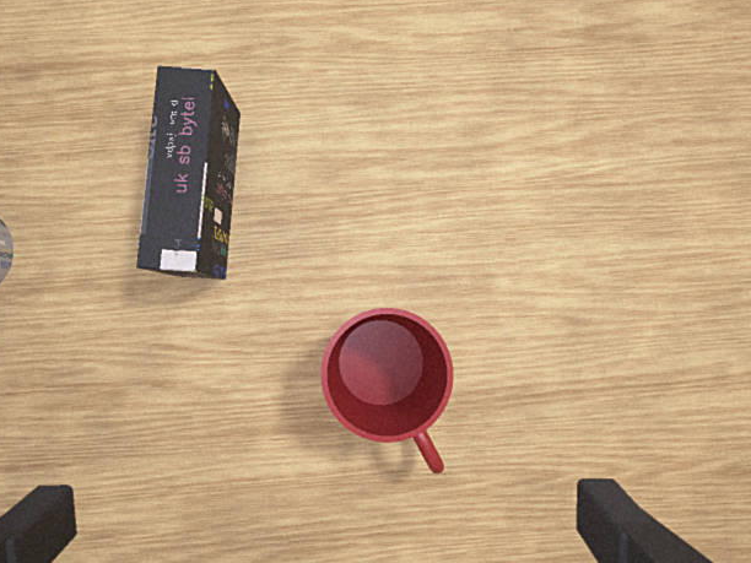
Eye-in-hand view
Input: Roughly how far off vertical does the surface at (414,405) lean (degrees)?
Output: 4 degrees
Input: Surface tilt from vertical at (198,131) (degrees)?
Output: 90 degrees
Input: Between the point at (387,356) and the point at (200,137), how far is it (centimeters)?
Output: 20.7 cm
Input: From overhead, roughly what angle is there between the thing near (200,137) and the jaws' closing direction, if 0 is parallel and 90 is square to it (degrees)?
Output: 85 degrees
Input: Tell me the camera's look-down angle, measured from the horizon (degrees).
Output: 86 degrees
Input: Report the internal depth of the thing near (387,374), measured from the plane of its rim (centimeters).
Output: 7.9 cm
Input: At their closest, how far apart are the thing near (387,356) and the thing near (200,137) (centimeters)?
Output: 9.6 cm
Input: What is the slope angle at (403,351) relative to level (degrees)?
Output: 0 degrees
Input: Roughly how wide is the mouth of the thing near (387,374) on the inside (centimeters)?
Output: 7.4 cm
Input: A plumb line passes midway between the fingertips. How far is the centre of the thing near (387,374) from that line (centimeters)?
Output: 2.5 cm
